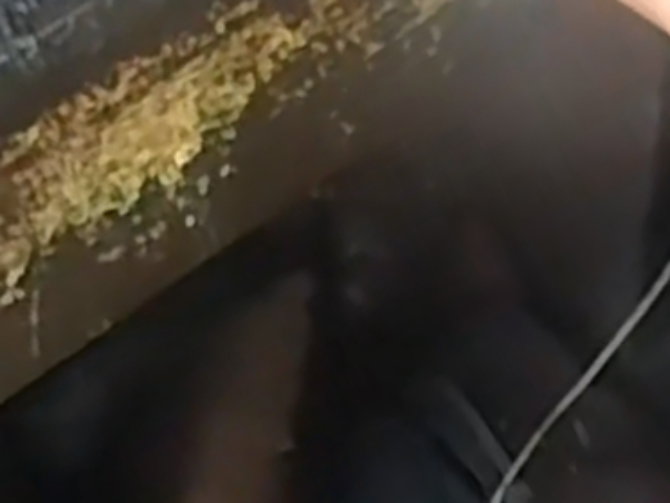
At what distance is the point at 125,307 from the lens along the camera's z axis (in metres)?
0.54

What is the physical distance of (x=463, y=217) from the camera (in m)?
1.02

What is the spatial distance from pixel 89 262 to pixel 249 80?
0.09 metres

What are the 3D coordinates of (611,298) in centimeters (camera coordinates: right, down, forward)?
(19.6, 3.3, 91.8)

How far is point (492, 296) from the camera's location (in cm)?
99.8

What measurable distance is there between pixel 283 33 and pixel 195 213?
83mm

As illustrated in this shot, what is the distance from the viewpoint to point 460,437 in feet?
3.07

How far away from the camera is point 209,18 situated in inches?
17.89

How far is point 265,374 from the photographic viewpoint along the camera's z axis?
0.95m

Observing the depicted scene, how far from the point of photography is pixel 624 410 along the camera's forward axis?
0.93 m

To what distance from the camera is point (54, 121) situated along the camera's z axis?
443mm

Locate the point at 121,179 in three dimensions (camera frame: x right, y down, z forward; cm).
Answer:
(-7.6, -2.6, 48.2)

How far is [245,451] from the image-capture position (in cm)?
94.0

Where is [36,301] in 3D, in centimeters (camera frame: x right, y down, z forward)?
(-10.9, 1.9, 50.0)

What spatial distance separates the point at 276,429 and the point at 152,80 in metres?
0.52
